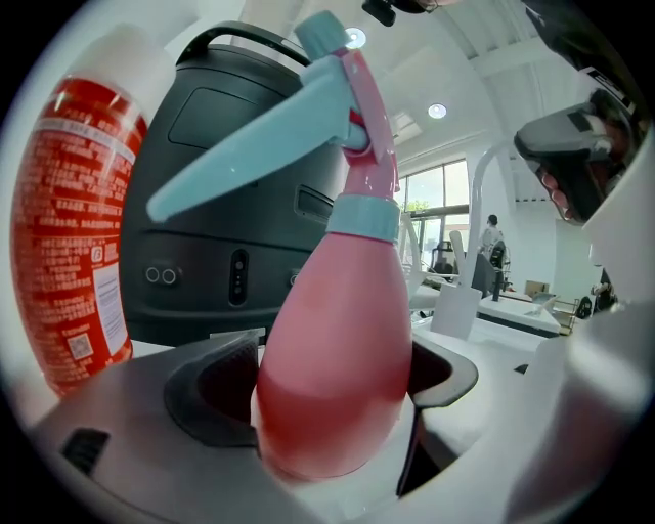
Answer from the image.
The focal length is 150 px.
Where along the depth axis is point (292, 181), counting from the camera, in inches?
Approx. 10.5 in.

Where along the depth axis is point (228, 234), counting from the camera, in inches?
Approx. 8.2 in.

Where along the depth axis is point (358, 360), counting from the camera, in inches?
Approx. 2.4 in.

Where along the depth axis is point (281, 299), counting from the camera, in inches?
Approx. 11.0 in.

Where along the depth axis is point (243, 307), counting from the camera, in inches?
Approx. 9.1 in.

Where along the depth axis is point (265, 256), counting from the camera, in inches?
Approx. 9.9 in.

